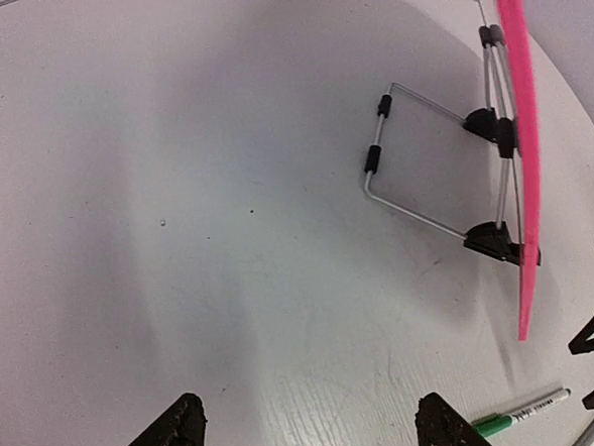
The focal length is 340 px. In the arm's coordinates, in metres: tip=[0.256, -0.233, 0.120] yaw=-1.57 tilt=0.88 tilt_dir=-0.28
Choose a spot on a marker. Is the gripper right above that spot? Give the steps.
Marker: at (494, 424)
Going straight down, the gripper lands at: (255, 388)
Error right in the image: about 0.195 m
Error up in the image: about -0.046 m
Image right, in the arm's axes = (cos(yaw), sin(yaw)) = (cos(-1.57), sin(-1.57)) = (0.001, -1.000)
Image up, in the arm's axes = (-sin(yaw), cos(yaw)) = (1.000, 0.001)
Move = error right * image right + error up * image up = 0.195 * (0.001, -1.000) + (-0.046) * (1.000, 0.001) = (-0.046, -0.195) m
New position = tip + move = (0.256, -0.233) + (-0.046, -0.195) = (0.210, -0.428) m
Length of the move = sqrt((-0.046)^2 + (-0.195)^2) = 0.200 m
Lined up (within 0.02 m)? 0.200 >= 0.02, so no
